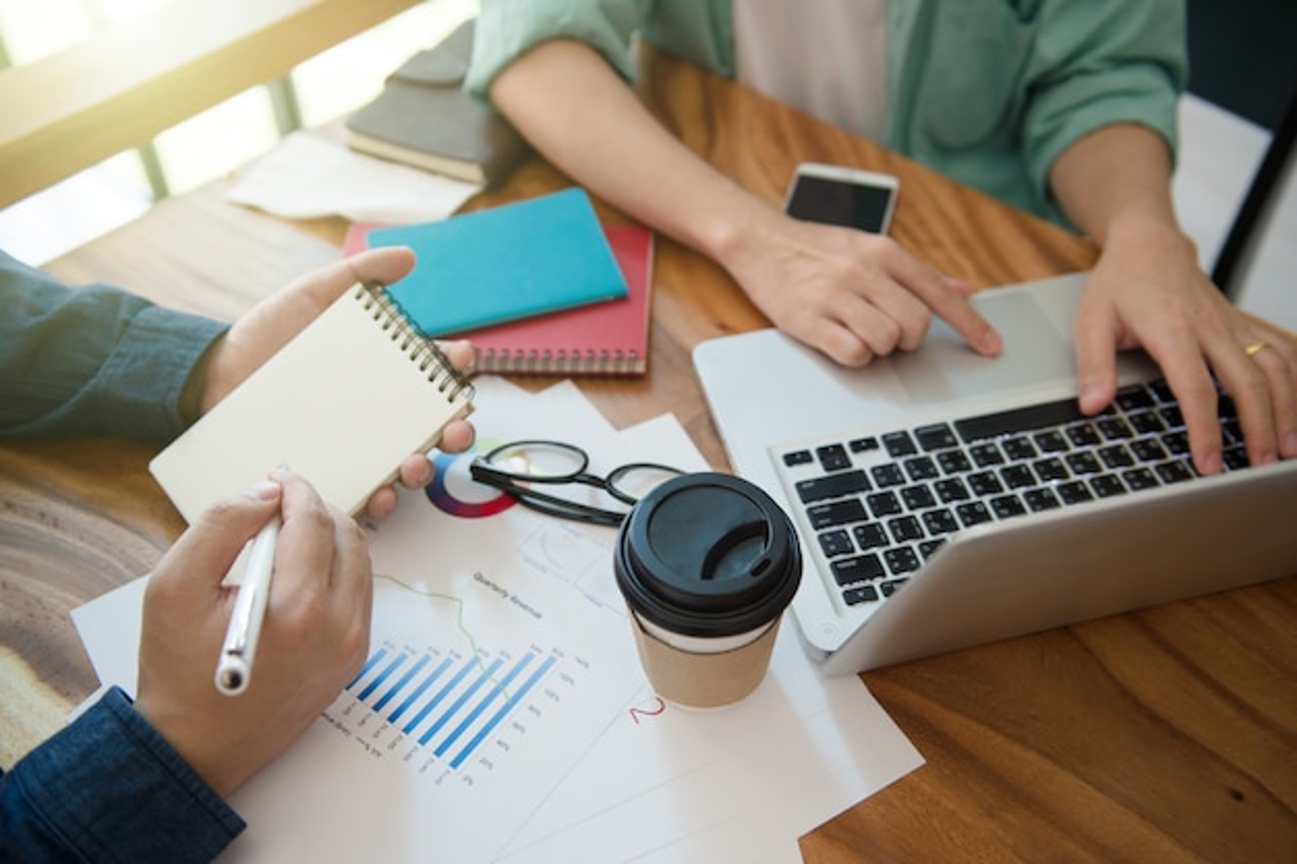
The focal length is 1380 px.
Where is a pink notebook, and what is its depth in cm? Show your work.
Position in the image: (572, 326)
Edge pixels: (349, 253), (647, 318)
Size in the image = sqrt((647 - 349)^2 + (318 - 253)^2) = 305 px
Actual size ≈ 17.6 cm
Depth = focal length * actual size / size in the image = 1380 * 17.6 / 305 = 79.6 cm
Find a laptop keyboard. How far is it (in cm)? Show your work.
Position in the image: (981, 479)
Edge pixels: (802, 521), (1233, 417)
Size in the image = sqrt((1233 - 802)^2 + (521 - 417)^2) = 443 px
Actual size ≈ 23.0 cm
Depth = focal length * actual size / size in the image = 1380 * 23.0 / 443 = 71.6 cm
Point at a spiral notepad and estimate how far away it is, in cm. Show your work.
Position in the image: (324, 413)
Edge pixels: (162, 483), (444, 359)
Size in the image = sqrt((444 - 162)^2 + (483 - 359)^2) = 308 px
Actual size ≈ 15.9 cm
Depth = focal length * actual size / size in the image = 1380 * 15.9 / 308 = 71.2 cm
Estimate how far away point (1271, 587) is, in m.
0.699
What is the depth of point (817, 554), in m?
0.682
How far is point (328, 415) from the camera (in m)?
0.707
